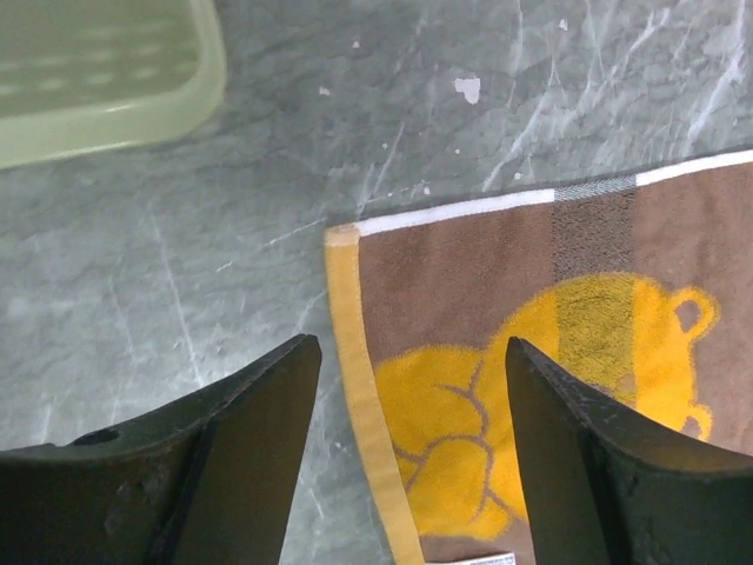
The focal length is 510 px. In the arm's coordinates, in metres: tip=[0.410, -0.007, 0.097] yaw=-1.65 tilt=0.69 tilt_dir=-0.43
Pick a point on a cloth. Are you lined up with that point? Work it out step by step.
Cloth: pixel (714, 279)
Going straight down, the gripper lands at: (365, 277)
Error right in the image ≈ 0.204 m
Error up in the image ≈ -0.014 m
Image right, in the arm's axes = (cos(yaw), sin(yaw)) = (cos(-1.65), sin(-1.65)) = (-0.079, -0.997)
Image up, in the arm's axes = (-sin(yaw), cos(yaw)) = (0.997, -0.079)
Move = error right · image right + error up · image up = 0.204 · (-0.079, -0.997) + (-0.014) · (0.997, -0.079) = (-0.030, -0.202) m
Goal = tip + move = (0.410, -0.007) + (-0.030, -0.202) = (0.380, -0.209) m
Length of the move = √((-0.030)² + (-0.202)²) = 0.204 m
Lined up (within 0.02 m)? 0.204 ≥ 0.02, so no
